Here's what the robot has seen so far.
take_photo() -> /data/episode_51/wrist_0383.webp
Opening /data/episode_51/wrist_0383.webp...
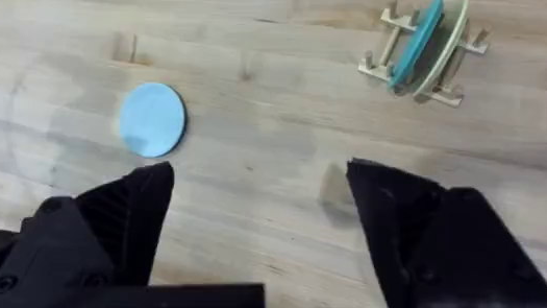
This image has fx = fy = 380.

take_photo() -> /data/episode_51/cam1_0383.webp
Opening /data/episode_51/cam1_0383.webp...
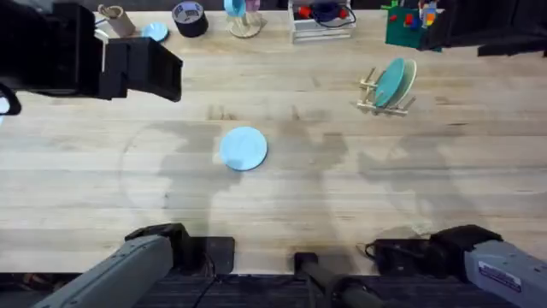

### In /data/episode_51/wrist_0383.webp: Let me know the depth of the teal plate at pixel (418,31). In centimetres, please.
37.6 cm

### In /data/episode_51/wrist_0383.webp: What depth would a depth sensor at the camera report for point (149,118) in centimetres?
57.9 cm

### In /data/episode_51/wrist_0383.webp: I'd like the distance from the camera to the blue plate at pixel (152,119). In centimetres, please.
57.7 cm

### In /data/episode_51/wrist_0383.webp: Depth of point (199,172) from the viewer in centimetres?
56.0 cm

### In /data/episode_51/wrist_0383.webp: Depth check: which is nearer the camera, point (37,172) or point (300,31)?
Point (300,31)

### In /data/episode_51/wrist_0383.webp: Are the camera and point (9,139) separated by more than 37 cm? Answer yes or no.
Yes

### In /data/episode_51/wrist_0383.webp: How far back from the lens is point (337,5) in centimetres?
51.1 cm

